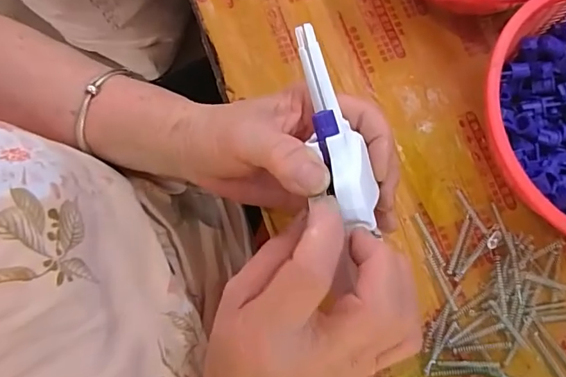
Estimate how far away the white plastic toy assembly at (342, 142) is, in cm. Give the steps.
Opposite edges: (306, 23), (375, 235)
Physical size ≈ 12.1 cm
Apparent size = √((375 - 306)² + (235 - 23)²) = 223 px
Focal length ≈ 480 px
Distance = focal length × physical size / apparent size = 480 × 12.1 / 223 = 26.0 cm
